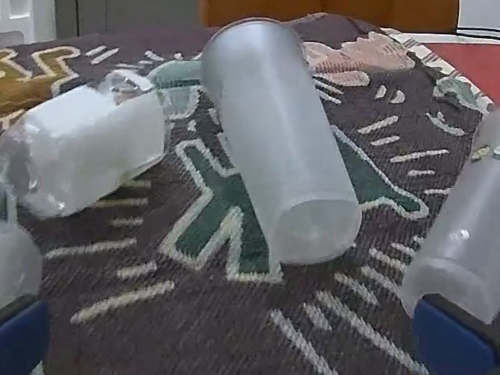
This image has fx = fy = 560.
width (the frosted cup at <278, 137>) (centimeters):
6.8
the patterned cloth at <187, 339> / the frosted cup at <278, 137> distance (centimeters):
12.7
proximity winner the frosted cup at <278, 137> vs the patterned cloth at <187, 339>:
patterned cloth
